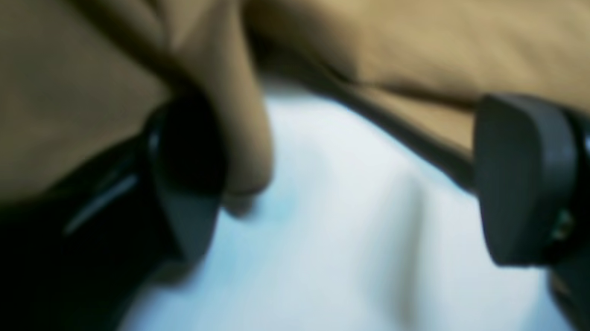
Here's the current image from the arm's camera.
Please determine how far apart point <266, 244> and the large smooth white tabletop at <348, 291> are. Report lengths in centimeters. 2.8 centimeters.
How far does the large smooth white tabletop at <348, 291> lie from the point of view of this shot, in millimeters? 119 millimeters.
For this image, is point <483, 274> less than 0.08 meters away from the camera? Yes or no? No.
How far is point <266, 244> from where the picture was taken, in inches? 4.5 inches.
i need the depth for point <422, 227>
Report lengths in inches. 4.9 inches.
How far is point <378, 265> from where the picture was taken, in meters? 0.122 meters.
